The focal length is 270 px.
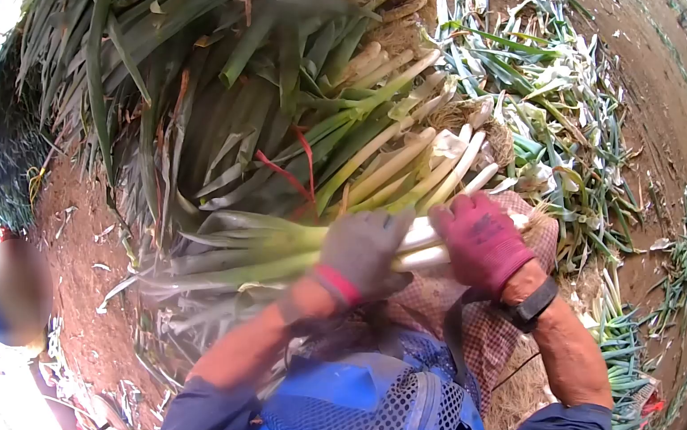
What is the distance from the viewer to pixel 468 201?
309mm

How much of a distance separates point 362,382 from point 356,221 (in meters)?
0.188

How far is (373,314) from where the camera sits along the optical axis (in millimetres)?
409

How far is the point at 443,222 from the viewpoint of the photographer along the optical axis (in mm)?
297

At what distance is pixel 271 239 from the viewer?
39.5 centimetres

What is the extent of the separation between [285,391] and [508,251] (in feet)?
0.980

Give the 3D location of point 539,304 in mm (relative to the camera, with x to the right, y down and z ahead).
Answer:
(204, 91, 220)

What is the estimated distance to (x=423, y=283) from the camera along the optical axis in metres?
0.420

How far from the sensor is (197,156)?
0.433 m

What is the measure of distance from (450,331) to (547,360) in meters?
0.167

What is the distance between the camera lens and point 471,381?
33.4cm

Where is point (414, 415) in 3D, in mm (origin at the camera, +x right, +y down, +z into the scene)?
(59, 168, 178)

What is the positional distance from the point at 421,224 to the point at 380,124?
280 mm

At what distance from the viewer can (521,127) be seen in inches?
24.48

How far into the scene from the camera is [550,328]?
21.0 centimetres

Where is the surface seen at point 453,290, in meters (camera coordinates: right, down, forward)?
(0.191, 0.130, 0.433)
